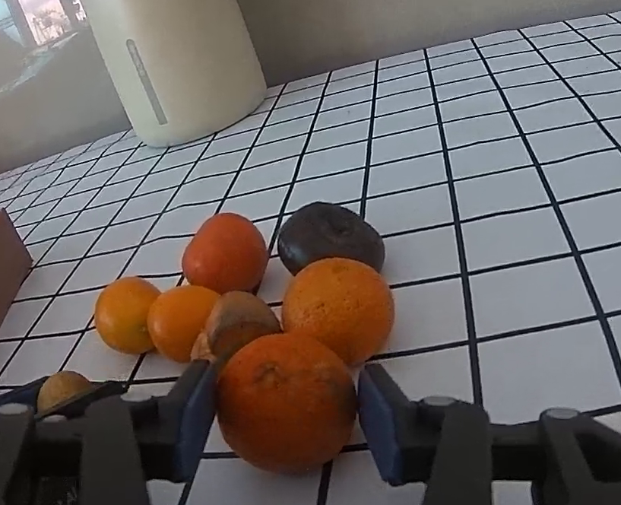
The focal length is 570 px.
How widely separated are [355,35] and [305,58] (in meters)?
0.058

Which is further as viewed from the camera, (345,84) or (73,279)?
(345,84)

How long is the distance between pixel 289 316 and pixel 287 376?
0.064m

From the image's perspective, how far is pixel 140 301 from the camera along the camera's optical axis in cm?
23.4

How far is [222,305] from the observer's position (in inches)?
7.74

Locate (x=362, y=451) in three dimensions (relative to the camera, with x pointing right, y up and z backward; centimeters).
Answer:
(1.6, -6.1, -16.6)

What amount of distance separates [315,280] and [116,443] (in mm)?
120

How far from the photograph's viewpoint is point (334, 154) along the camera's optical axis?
364mm

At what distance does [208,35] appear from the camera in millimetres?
449

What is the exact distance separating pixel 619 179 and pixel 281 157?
0.226 metres

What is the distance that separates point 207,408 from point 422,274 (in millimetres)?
133

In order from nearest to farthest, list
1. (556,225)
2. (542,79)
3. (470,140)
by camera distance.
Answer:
1. (556,225)
2. (470,140)
3. (542,79)

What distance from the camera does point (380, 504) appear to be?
14.8 centimetres

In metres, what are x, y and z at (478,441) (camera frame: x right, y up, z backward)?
(0.026, -0.029, -0.082)

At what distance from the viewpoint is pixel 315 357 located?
0.134 m

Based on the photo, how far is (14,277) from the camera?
34.3cm

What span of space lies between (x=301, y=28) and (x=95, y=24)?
8.17 inches

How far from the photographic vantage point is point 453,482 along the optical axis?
0.071m

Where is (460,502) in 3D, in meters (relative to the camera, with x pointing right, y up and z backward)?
(0.019, -0.032, -0.066)

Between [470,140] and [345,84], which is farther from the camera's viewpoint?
[345,84]

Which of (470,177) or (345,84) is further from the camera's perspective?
(345,84)

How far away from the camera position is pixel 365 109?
41.8cm

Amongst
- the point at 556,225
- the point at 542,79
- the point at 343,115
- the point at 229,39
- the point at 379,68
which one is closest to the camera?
the point at 556,225
